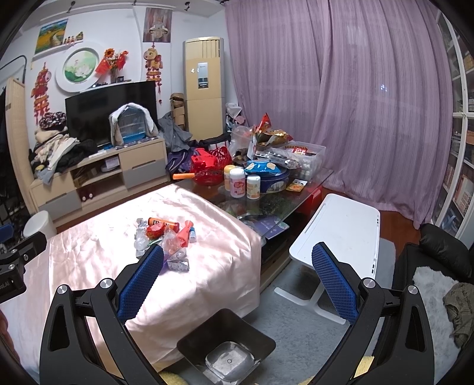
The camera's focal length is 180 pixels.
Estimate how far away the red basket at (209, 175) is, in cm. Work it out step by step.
Actual span ≈ 17.1 cm
Opposite edges: (194, 176), (231, 159)
Span in the image = √((231 − 194)² + (176 − 159)²) = 41 px
Depth = focal length × actual span ÷ span in the image = 180 × 17.1 ÷ 41 = 75.1 cm
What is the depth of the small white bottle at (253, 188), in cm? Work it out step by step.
Actual span ≈ 9.2 cm
Opposite edges: (253, 175), (253, 199)
Span in the image = 199 − 175 = 24 px
Depth = focal length × actual span ÷ span in the image = 180 × 9.2 ÷ 24 = 69.0 cm
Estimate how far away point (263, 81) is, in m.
1.776
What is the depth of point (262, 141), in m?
0.869
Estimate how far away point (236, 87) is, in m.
2.053
